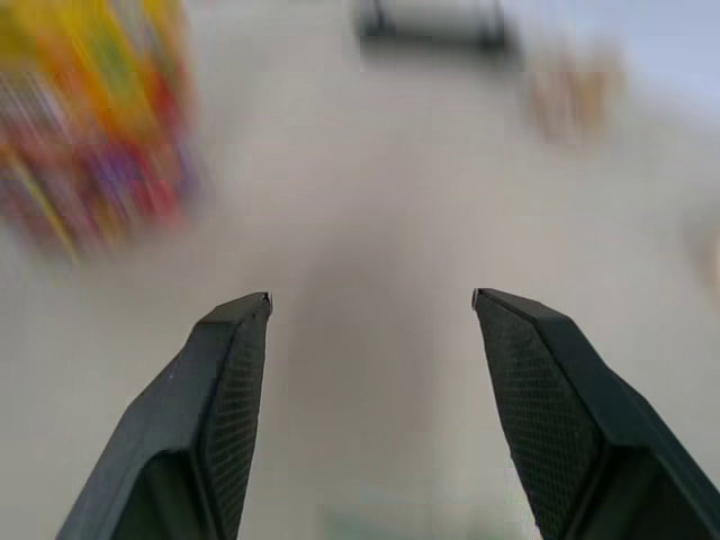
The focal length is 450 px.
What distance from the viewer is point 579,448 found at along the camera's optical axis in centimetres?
6.0

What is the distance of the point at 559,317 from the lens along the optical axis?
7.5 centimetres

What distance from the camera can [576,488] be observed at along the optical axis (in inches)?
2.41

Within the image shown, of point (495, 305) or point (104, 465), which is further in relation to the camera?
point (495, 305)

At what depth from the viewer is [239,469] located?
71 mm

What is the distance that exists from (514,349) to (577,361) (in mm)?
16

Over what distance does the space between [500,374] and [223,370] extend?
5.4 cm

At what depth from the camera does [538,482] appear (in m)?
0.071

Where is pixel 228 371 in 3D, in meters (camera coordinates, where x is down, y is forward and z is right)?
(0.016, 0.067, -0.019)

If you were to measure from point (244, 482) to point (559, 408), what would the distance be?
0.052 metres

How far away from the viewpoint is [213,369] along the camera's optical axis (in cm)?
6.5

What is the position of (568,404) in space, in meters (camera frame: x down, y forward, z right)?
(0.019, 0.062, 0.030)

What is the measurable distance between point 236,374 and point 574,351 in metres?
0.053

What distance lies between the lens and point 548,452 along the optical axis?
68 mm

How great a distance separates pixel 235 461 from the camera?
6.9cm

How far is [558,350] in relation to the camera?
68 mm

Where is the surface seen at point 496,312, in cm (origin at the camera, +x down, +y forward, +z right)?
(0.9, 9.2, 2.9)
